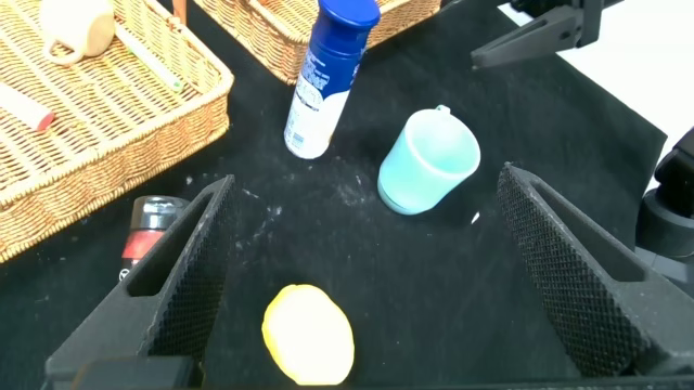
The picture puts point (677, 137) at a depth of 65.4 cm.
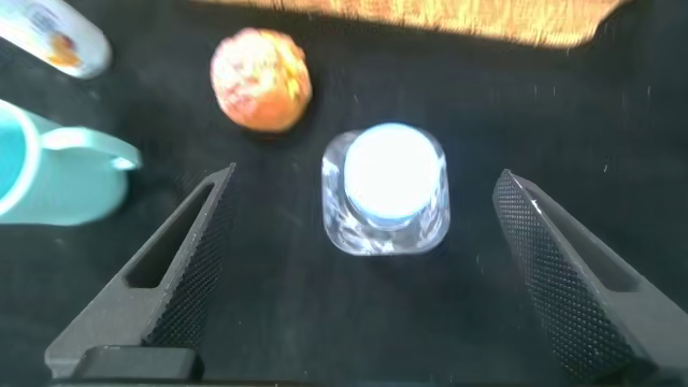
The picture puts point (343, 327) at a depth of 27.0 cm.
